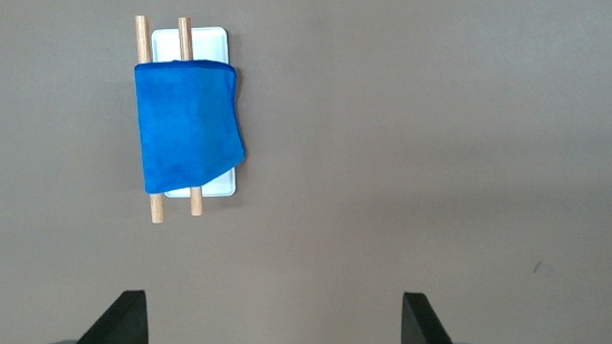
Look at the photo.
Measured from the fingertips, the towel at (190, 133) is 386 millimeters away.
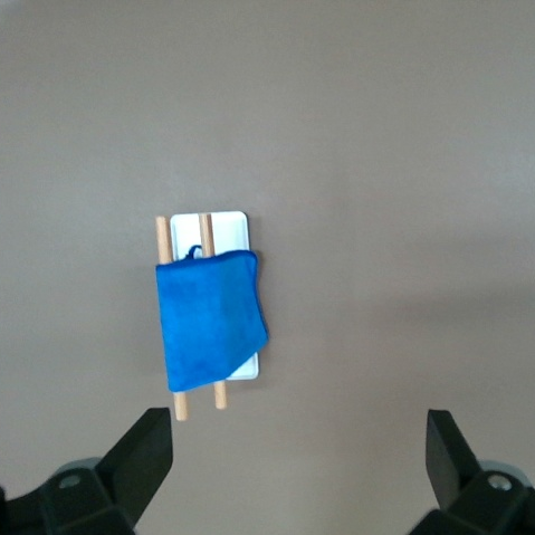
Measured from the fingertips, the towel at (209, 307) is 366 millimeters away.
